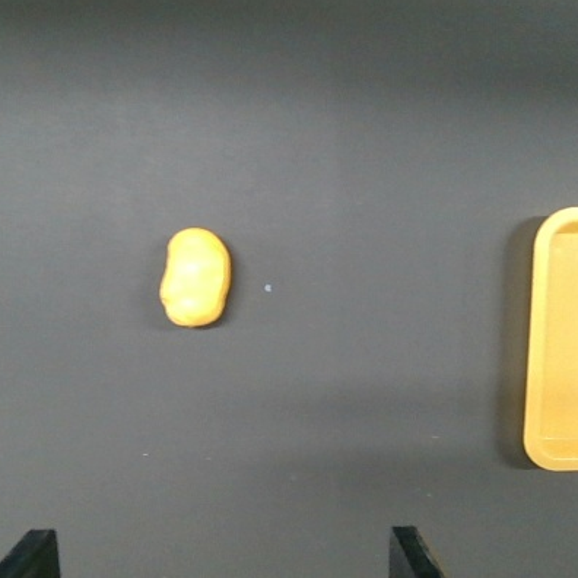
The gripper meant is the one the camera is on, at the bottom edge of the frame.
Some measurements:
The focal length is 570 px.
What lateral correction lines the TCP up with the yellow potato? left: 5.1 cm
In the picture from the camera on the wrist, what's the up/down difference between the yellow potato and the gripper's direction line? up: 9.8 cm
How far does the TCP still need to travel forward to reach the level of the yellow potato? approximately 37.6 cm
